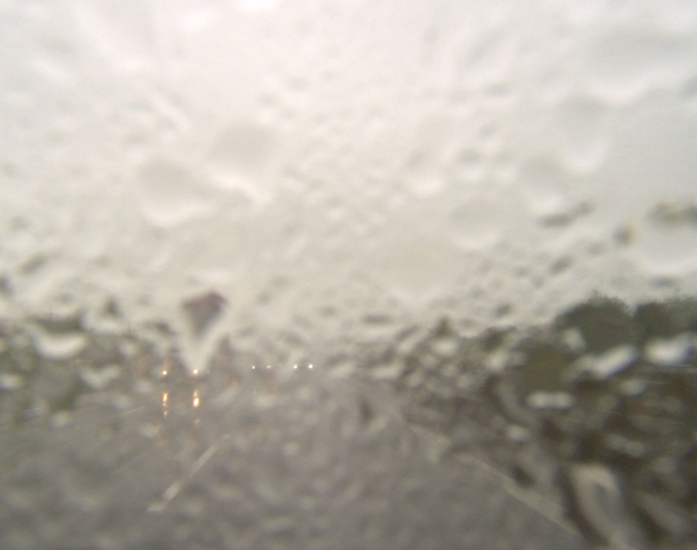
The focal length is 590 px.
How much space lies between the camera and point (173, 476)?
7848 millimetres

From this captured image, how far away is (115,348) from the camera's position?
174ft

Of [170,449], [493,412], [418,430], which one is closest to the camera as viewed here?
[170,449]

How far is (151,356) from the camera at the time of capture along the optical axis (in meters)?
65.1

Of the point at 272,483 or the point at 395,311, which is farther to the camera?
the point at 272,483

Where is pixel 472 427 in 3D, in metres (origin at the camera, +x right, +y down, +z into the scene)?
(2.76, 3.52, 13.53)

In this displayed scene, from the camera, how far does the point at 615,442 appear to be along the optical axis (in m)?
7.67

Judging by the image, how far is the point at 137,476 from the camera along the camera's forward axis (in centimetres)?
790

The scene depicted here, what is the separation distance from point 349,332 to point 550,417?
25.3ft

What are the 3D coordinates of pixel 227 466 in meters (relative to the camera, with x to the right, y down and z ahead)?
(-1.86, 2.87, 8.46)

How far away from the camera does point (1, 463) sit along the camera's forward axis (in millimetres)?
8894

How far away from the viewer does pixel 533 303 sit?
9.19 feet

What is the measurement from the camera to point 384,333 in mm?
3120

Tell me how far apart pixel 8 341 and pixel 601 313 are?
5294 centimetres

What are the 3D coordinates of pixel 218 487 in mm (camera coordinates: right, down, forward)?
(-1709, 2748, 7233)

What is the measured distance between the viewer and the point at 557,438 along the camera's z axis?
9.95m

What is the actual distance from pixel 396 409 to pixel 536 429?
21.9ft

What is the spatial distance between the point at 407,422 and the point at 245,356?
1182cm

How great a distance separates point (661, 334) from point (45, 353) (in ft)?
153

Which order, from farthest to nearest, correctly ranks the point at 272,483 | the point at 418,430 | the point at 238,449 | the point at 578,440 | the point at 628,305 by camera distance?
the point at 628,305 → the point at 418,430 → the point at 238,449 → the point at 578,440 → the point at 272,483

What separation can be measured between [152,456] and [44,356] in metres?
33.4

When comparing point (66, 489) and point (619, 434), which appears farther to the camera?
point (619, 434)
